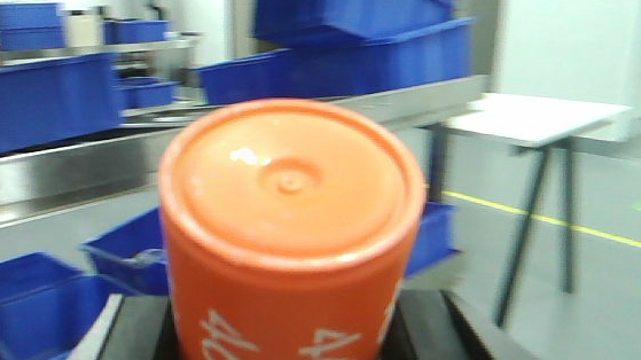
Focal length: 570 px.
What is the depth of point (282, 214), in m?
0.087
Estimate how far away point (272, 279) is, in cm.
8.0
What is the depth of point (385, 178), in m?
0.095
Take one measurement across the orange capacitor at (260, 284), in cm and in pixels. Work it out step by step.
Real span: about 3.9 cm
Endpoints: (170, 284), (400, 284)
Span in pixels = 400 - 170 = 230 px
